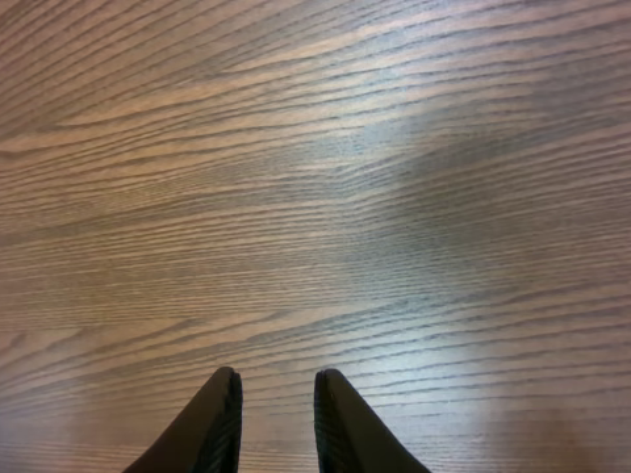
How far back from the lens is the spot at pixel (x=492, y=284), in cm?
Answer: 26.2
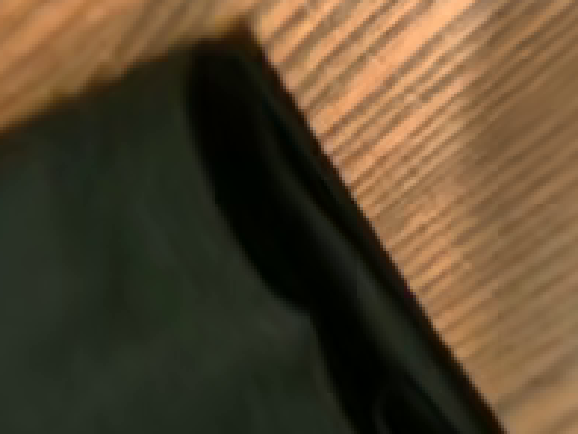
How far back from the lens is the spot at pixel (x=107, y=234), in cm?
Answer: 18.9
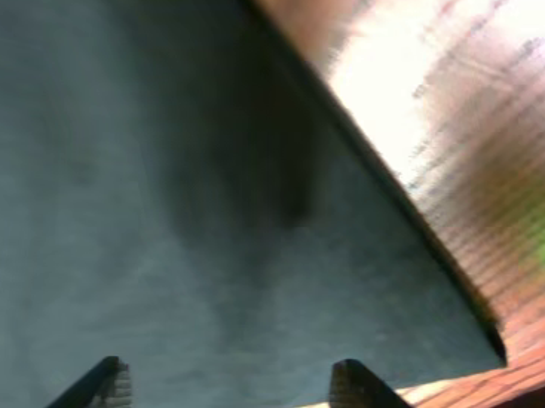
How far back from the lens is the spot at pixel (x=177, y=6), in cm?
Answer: 8.4
